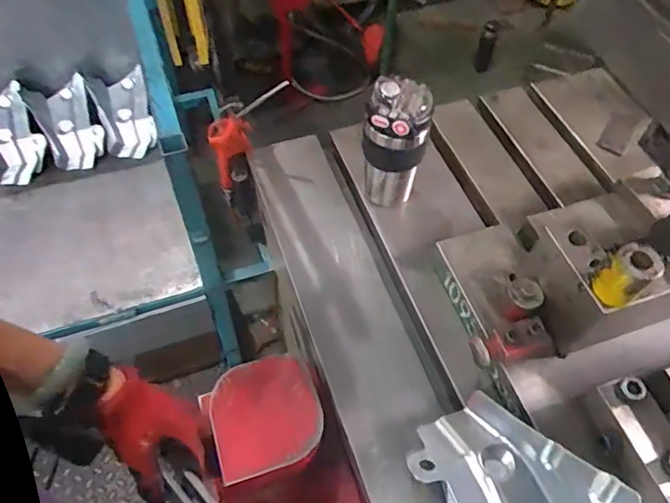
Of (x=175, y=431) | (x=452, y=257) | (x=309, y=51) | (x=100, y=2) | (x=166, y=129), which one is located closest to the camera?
(x=175, y=431)

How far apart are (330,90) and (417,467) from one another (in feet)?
6.95

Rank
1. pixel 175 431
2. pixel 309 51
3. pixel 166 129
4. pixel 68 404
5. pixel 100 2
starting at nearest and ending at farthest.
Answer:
1. pixel 68 404
2. pixel 175 431
3. pixel 166 129
4. pixel 100 2
5. pixel 309 51

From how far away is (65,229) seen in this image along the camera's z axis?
1.16 meters

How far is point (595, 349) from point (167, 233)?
2.916ft

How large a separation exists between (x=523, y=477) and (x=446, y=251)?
274mm

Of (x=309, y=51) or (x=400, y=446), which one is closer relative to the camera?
(x=400, y=446)

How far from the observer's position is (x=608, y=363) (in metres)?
0.60

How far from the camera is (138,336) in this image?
3.573ft

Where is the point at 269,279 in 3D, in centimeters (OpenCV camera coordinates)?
(-13.9, 6.0, 110.9)

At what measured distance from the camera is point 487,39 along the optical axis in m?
2.31

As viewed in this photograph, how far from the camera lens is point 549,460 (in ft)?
1.67

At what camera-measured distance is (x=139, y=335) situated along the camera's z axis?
108.2cm

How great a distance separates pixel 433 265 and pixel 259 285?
1.643 feet

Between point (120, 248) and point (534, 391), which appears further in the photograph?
point (120, 248)

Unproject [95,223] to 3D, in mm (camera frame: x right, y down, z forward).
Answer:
(-538, -64, 1171)

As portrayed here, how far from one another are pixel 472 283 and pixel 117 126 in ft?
3.02

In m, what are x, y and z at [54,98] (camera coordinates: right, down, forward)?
(-0.620, -0.339, 1.151)

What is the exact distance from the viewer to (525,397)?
23.52 inches

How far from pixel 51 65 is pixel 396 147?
2.974 feet

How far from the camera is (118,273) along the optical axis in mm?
1153

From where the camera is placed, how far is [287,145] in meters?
0.78

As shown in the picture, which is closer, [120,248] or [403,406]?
[403,406]
